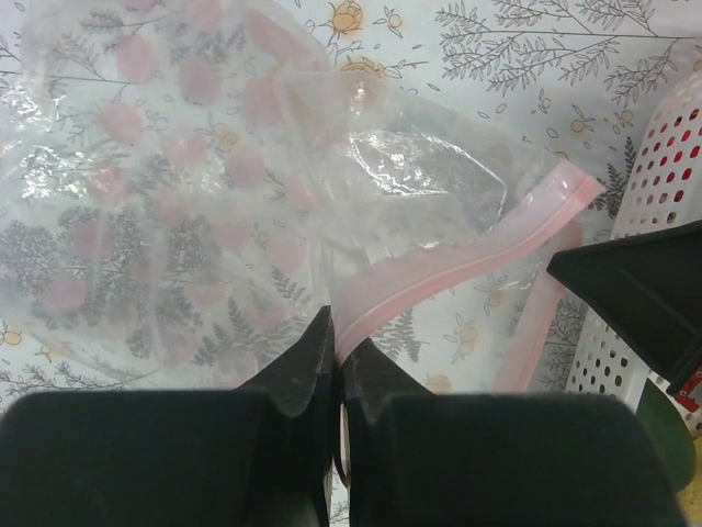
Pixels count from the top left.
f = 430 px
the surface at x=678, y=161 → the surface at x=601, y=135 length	6.7 cm
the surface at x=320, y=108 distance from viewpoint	27.0 cm
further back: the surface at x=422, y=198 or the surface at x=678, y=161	The surface at x=422, y=198
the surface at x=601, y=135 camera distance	28.2 cm
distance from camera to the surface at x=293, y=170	27.6 cm
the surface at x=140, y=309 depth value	28.6 cm
